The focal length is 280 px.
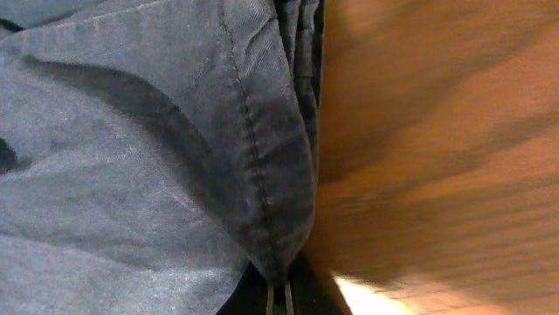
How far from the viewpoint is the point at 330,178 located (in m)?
0.099

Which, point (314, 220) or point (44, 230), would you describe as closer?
point (314, 220)

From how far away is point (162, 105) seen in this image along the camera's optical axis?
0.367 ft

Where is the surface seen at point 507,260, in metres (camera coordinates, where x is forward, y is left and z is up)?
(0.087, -0.072, -0.032)

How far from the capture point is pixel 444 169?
9.0cm

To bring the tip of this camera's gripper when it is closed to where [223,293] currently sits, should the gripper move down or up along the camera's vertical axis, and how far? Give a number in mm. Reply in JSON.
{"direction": "down", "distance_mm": 18}

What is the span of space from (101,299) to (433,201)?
0.144 meters

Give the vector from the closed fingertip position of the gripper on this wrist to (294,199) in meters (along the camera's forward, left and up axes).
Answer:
(0.002, -0.006, 0.020)

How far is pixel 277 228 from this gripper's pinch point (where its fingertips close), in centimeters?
1.0

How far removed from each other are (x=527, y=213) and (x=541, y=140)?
0.073 feet

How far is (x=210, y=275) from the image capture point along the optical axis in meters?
0.111

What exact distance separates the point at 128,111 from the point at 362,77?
0.091 meters

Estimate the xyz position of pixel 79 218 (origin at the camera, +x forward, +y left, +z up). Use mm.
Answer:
(125, 88, -28)

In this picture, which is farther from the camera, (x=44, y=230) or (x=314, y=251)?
(x=44, y=230)

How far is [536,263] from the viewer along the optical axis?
0.280 ft

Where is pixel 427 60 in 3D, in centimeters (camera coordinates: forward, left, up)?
(8.8, -4.7, 3.0)

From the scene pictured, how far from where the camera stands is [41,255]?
0.134 metres

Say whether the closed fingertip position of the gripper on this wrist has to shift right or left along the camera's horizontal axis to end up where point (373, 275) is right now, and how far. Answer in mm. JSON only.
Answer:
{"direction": "right", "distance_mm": 34}

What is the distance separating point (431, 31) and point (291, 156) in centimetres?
5.9

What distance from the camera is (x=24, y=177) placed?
0.131 metres

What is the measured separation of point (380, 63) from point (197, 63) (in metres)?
0.064

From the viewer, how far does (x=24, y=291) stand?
13.9 centimetres

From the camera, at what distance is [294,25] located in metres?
0.094

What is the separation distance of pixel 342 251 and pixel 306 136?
0.139ft

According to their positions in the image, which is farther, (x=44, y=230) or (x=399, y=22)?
(x=44, y=230)
